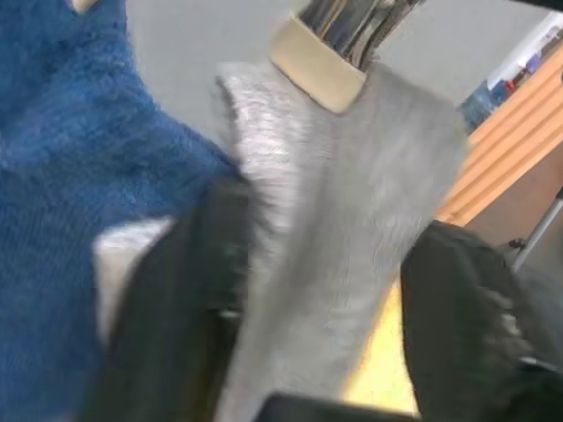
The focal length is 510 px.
Tell me the distance between the camera and the clipped grey sock at (329,211).
a) 177 millimetres
b) 99 millimetres

b) 99 millimetres

Give an estimate of the distance between the clipped grey sock at (329,211) and point (323,269).
a) 12 millimetres
b) 24 millimetres

a) 12 millimetres

Does the gap between the lens and point (244,98) exceed 200 millimetres?
a) Yes
b) No

b) No

